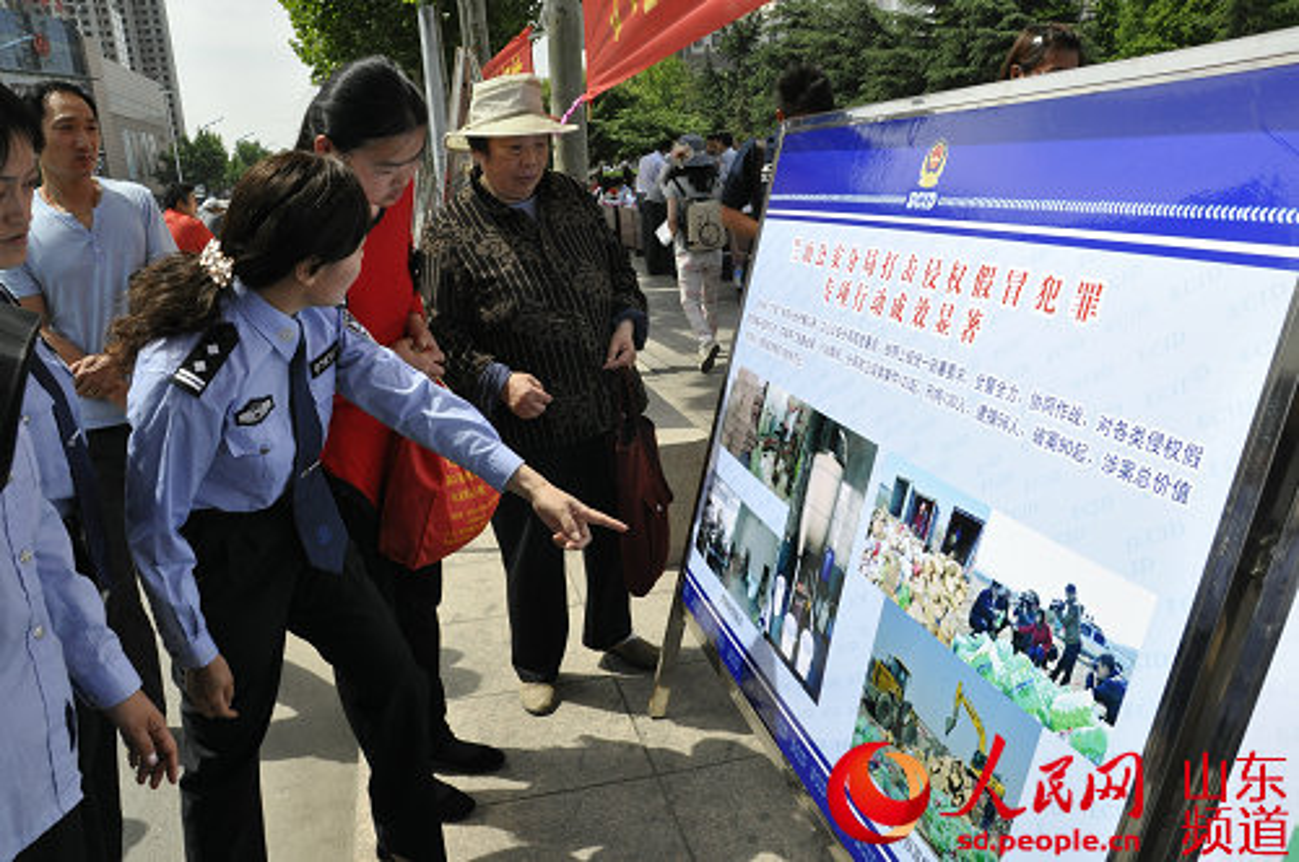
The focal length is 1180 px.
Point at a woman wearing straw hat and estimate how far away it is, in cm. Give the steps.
Location: (539, 357)
Edge pixels: (502, 76), (554, 704)
Span in pixels = √((554 - 502)² + (704 - 76)²) = 630 px
True span ≈ 158.5 cm
Depth = focal length · true span / span in pixels = 1180 · 158.5 / 630 = 296.9 cm
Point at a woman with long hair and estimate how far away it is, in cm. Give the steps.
Location: (396, 323)
Edge pixels: (365, 58), (442, 816)
Span in pixels = √((442 - 365)² + (816 - 58)²) = 762 px
True span ≈ 170.5 cm
Depth = focal length · true span / span in pixels = 1180 · 170.5 / 762 = 264.0 cm
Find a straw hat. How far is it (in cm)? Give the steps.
Location: (507, 112)
Edge pixels: (448, 133), (575, 125)
Span in pixels = √((575 - 448)² + (133 - 125)²) = 127 px
True span ≈ 31.9 cm
Depth = focal length · true span / span in pixels = 1180 · 31.9 / 127 = 296.4 cm
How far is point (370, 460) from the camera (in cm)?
268.2
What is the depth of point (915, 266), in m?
1.936
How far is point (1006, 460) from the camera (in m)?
1.728
